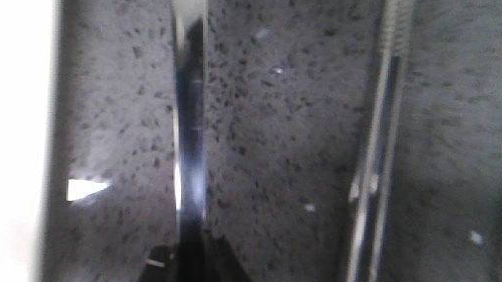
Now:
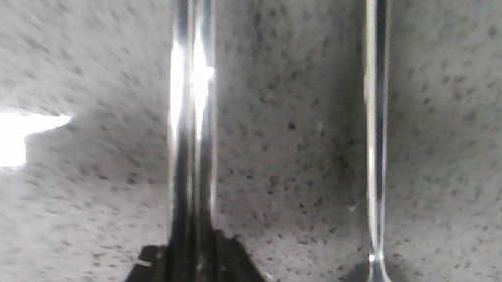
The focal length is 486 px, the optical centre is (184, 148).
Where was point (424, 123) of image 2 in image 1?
out of view
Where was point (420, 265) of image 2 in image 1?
out of view
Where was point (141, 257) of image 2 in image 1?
on the gripper
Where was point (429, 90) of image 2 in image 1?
out of view
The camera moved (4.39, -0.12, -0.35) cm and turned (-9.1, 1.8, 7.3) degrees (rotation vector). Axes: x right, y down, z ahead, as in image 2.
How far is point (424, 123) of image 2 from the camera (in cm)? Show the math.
In image 1: out of view, so can't triangulate
Depth by eye ≈ 16.0 cm
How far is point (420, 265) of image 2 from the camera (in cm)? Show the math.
In image 1: out of view, so can't triangulate
Depth by eye ≈ 17.4 cm
